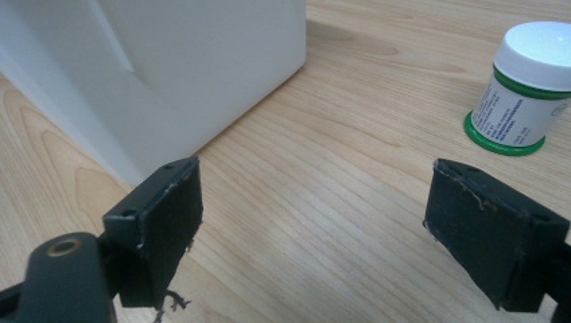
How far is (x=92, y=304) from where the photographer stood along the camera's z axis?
4.6cm

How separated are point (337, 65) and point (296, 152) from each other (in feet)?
0.315

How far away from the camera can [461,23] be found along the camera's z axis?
255 mm

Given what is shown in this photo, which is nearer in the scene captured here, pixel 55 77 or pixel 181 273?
pixel 55 77

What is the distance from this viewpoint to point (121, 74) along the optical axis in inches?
4.58

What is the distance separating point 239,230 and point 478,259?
0.324 feet

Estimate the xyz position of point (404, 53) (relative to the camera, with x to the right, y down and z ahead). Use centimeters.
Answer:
(9.5, -8.6, 23.1)

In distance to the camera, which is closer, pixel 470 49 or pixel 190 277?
pixel 190 277

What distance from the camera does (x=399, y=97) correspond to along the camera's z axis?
19.7 centimetres

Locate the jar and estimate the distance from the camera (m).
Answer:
(521,86), 0.131 m

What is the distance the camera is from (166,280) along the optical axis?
7.3 centimetres

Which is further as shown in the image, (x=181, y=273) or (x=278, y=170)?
(x=278, y=170)

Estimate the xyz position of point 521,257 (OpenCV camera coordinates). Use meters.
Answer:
(0.051, 0.021, 0.062)

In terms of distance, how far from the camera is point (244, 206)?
15.1cm

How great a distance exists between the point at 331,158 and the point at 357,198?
0.097 ft

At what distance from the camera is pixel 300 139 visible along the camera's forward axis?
179 millimetres

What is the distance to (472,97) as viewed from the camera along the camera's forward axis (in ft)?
0.623

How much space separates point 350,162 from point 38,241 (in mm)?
168
